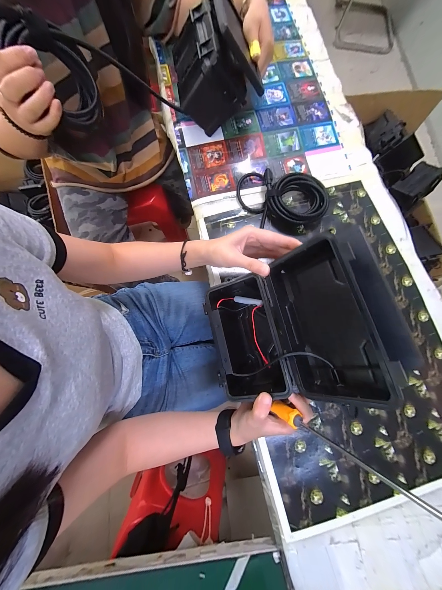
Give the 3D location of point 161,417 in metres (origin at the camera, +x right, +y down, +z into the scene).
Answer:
(-0.109, 0.222, 0.339)

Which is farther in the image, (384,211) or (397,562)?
(384,211)

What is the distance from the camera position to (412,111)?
0.68 meters

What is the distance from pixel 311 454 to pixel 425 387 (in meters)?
0.24

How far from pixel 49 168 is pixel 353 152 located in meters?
0.83

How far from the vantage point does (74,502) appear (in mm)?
225

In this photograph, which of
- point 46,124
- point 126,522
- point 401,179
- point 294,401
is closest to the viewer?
point 294,401

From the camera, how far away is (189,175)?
0.43 metres

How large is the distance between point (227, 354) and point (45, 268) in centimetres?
25.8

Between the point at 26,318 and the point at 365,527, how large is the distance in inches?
21.80

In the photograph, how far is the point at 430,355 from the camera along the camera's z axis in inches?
13.82

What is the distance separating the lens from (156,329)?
1.505 feet

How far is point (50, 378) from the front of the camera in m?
0.20

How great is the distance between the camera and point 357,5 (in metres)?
1.37

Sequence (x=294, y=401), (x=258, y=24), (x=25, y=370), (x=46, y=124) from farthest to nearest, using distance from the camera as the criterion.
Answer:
(x=258, y=24)
(x=46, y=124)
(x=294, y=401)
(x=25, y=370)

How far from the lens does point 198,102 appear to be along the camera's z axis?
1.195 ft

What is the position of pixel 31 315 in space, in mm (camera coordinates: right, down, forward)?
(-198, 21, 194)

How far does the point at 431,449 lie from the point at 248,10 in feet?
2.81

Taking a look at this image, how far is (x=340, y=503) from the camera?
0.974 ft

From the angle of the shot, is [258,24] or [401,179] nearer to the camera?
[258,24]

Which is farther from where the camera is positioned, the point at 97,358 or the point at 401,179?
the point at 401,179

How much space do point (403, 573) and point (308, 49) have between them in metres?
1.07

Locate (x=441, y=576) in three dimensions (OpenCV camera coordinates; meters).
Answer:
(0.332, 0.424, 0.281)
